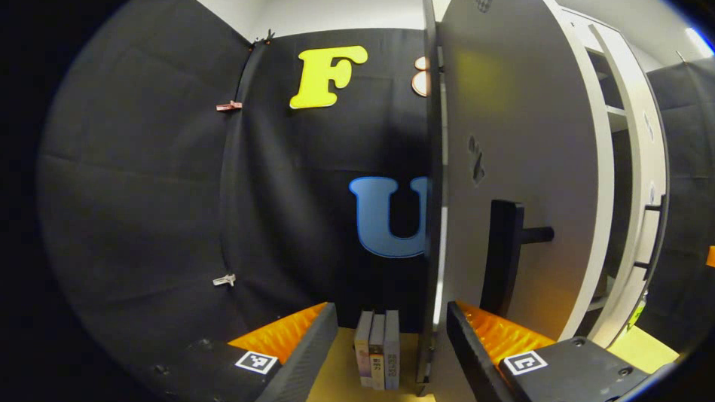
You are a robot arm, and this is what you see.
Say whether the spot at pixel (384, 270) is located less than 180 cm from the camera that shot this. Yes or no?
Yes.
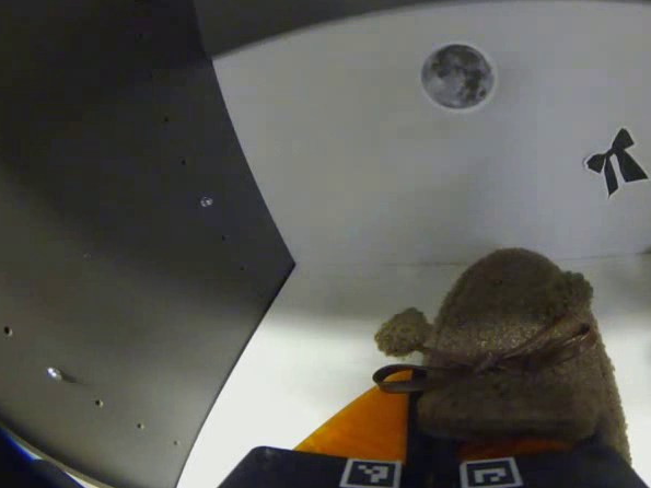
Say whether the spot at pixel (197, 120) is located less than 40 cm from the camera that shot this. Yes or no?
Yes.
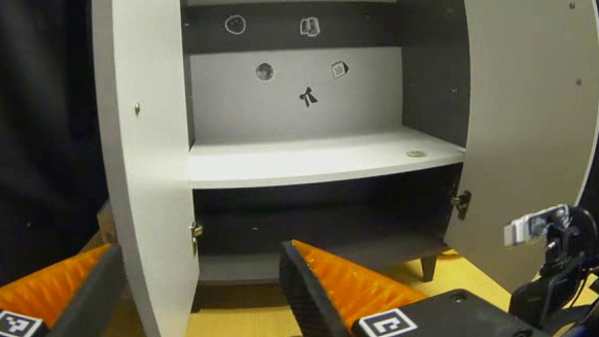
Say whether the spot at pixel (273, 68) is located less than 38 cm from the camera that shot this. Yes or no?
No.
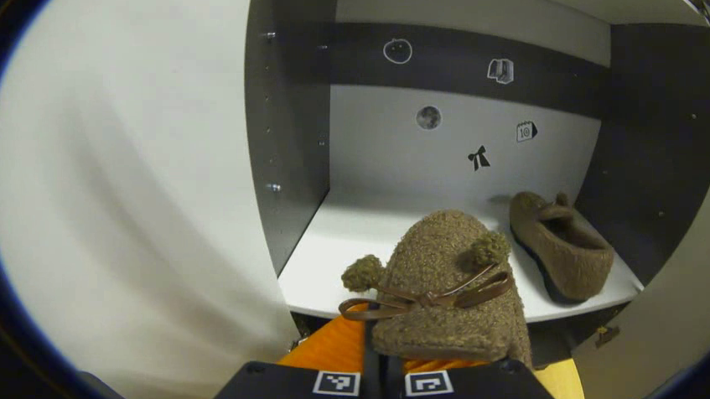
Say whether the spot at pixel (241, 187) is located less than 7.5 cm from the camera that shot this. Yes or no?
No.
